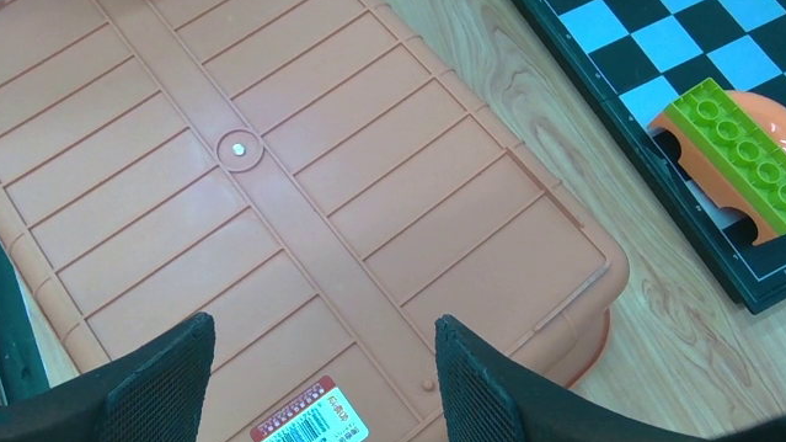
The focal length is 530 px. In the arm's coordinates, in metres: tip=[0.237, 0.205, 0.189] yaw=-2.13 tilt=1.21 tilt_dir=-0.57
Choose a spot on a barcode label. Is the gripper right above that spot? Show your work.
Barcode label: pixel (317, 430)
Spot straight below the gripper: (327, 364)
Error right in the picture ≈ -0.003 m
Error up in the picture ≈ -0.025 m
Picture right, in the arm's axes = (cos(yaw), sin(yaw)) = (cos(-2.13), sin(-2.13)) = (-0.531, -0.848)
Picture up, in the arm's axes = (-sin(yaw), cos(yaw)) = (0.848, -0.531)
Move = error right · picture right + error up · picture up = -0.003 · (-0.531, -0.848) + (-0.025) · (0.848, -0.531) = (-0.020, 0.016) m
Goal = tip + move = (0.237, 0.205) + (-0.020, 0.016) = (0.217, 0.221) m
Distance to move = √((-0.020)² + 0.016²) = 0.026 m
Lined up (within 0.02 m)? 0.026 ≥ 0.02, so no
